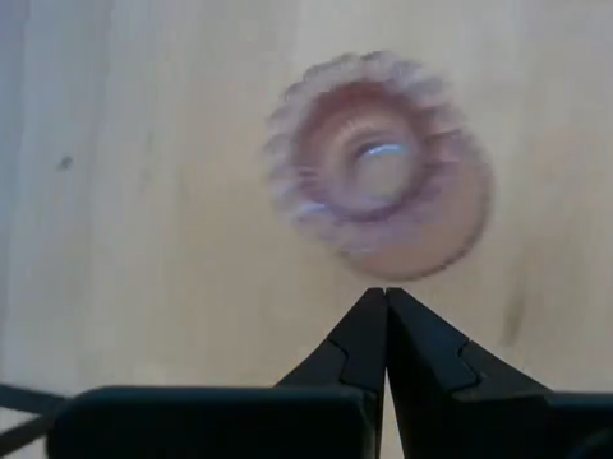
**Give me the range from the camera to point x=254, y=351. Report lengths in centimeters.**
approx. 18.4 cm

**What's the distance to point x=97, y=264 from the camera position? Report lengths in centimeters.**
approx. 20.7 cm

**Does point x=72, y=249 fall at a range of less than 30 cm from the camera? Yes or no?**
yes

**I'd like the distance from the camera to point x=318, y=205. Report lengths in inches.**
approx. 6.9 in

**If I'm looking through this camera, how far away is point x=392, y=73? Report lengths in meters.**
approx. 0.167 m

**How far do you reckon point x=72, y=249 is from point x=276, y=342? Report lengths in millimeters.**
approx. 112 mm

